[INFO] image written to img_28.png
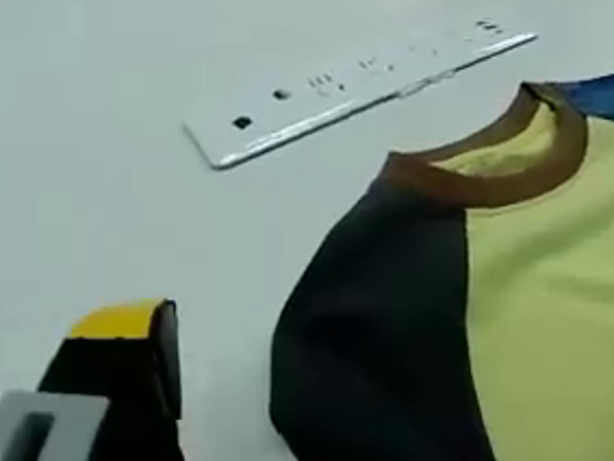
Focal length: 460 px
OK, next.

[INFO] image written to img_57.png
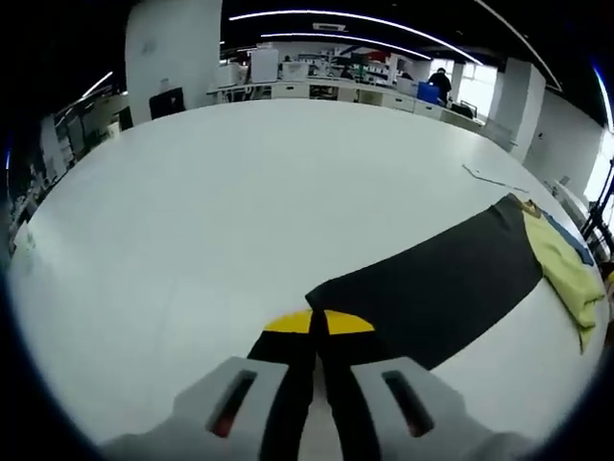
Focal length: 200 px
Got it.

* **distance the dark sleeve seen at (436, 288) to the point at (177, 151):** 45.1 cm
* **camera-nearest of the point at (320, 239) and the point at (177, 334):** the point at (177, 334)
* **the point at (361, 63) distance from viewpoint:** 408.4 cm
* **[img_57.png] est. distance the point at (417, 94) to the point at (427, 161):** 247.7 cm
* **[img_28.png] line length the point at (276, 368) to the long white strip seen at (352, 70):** 20.8 cm
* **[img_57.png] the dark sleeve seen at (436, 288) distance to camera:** 13.4 cm
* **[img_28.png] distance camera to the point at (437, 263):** 17.8 cm
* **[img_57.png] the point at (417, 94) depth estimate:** 193.0 cm
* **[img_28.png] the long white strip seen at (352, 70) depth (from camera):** 29.0 cm
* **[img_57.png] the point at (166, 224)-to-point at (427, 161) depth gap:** 15.0 cm
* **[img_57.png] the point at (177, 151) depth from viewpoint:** 30.7 cm
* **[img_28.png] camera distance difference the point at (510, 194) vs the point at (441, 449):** 6.8 cm
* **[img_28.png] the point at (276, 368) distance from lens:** 15.5 cm
